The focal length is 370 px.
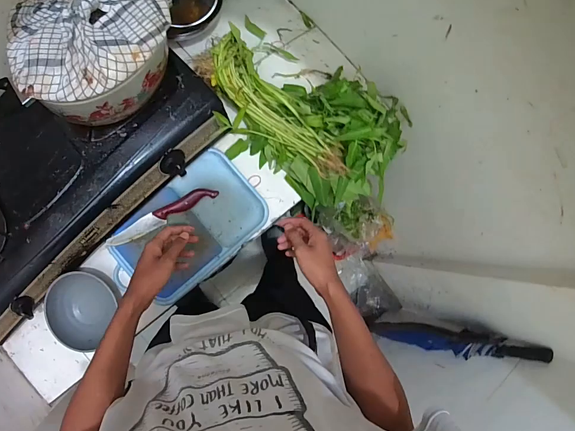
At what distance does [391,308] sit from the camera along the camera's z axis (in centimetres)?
160.1

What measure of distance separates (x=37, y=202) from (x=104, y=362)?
33.8cm

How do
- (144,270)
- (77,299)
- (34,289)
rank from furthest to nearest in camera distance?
1. (77,299)
2. (34,289)
3. (144,270)

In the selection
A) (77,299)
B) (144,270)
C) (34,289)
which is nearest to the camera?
(144,270)

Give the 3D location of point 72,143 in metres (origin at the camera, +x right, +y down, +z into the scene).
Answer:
(-0.383, -0.136, 0.565)

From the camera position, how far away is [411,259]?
1.278m

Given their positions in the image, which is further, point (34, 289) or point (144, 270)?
point (34, 289)

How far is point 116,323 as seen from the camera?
1.480 ft

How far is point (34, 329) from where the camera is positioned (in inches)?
25.25

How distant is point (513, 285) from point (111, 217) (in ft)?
3.152

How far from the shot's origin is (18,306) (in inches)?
21.68

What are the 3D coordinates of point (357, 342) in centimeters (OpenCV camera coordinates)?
(10.2, 17.6, 48.8)

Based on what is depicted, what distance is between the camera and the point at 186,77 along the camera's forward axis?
632 millimetres

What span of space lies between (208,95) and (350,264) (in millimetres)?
1163

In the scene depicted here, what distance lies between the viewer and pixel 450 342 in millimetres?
1061

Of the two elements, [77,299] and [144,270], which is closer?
[144,270]

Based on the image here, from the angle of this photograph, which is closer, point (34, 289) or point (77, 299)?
point (34, 289)

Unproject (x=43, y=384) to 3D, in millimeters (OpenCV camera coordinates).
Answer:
(-559, 396, 640)

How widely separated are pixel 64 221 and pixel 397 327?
1.279m

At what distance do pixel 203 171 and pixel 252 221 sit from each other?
14.7 cm

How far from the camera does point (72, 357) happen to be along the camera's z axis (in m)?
0.653

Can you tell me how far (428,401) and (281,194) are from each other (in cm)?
87.2

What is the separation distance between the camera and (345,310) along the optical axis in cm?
52.2
